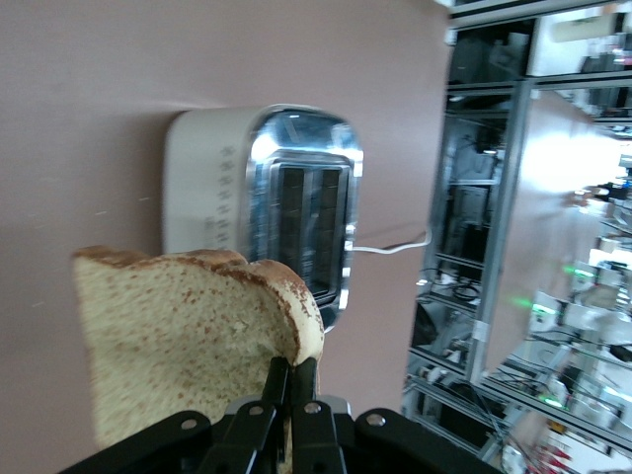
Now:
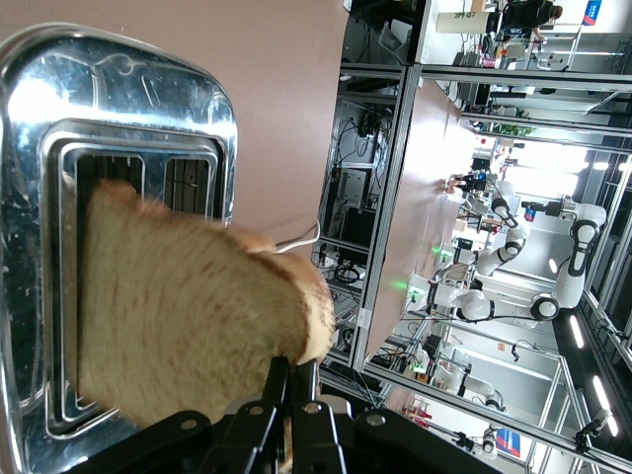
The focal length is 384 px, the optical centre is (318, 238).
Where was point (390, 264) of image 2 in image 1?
[508, 278]
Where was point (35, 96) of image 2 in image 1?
[264, 140]
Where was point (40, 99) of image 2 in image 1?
[266, 141]
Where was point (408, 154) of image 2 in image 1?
[524, 166]
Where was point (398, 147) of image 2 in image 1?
[511, 160]
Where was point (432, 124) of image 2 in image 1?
[552, 134]
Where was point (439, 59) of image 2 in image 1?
[559, 69]
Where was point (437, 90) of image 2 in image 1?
[559, 100]
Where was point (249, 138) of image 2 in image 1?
[369, 159]
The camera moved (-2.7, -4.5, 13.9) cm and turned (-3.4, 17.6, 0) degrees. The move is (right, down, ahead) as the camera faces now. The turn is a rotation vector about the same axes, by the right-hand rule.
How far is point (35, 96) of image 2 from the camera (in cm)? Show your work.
Match in image 1: (264, 140)
Lens distortion: small
With the camera's turn undone = (264, 140) rotated by (3.4, -17.6, 0) degrees = (132, 104)
Parallax in x = 132 − 35 = 97 px
Pixels from centre = 132 − 318 = -186 px
Depth = (focal length × move right − pixels from centre × move ahead) / parallax = (384 × (-2.7) − (-186) × 13.9) / 97 = (-1036.8 − (-2585.4)) / 97 = 1548.6 / 97 = 16.0 cm
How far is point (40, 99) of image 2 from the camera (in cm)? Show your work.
Match in image 1: (266, 141)
Lens distortion: small
With the camera's turn undone = (266, 141) rotated by (3.4, -17.6, 0) degrees = (134, 105)
Parallax in x = 134 − 40 = 94 px
Pixels from centre = 134 − 318 = -184 px
Depth = (focal length × move right − pixels from centre × move ahead) / parallax = (384 × (-2.7) − (-184) × 13.9) / 94 = (-1036.8 − (-2557.6)) / 94 = 1520.8 / 94 = 16.2 cm
